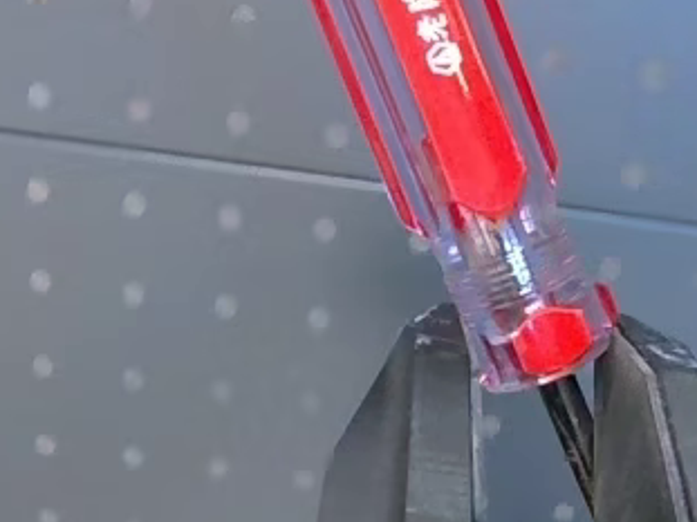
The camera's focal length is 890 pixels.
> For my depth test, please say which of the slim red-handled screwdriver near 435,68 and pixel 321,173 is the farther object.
Pixel 321,173 lies farther out.
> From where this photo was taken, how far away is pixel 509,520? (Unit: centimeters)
Depth: 24.2 centimeters.
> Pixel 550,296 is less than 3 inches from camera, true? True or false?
false
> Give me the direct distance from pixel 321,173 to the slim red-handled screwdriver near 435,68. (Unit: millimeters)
Approximately 120 millimeters.
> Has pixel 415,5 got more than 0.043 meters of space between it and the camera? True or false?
true
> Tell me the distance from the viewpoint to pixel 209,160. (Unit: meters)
Roughly 0.230 meters.
